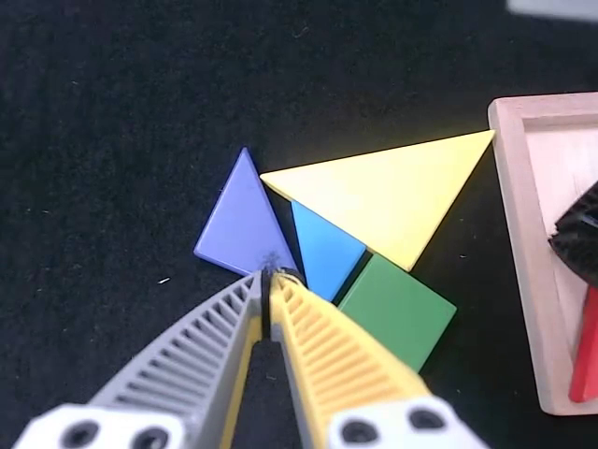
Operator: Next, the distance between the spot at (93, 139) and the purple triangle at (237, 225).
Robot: 0.082 m
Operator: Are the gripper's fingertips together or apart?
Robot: Together
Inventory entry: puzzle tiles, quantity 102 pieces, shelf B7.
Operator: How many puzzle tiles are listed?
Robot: 102 pieces
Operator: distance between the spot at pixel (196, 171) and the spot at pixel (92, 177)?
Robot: 0.045 m
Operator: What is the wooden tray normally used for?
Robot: It is used for holding and storing small items.
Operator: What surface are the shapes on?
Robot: A plain black surface
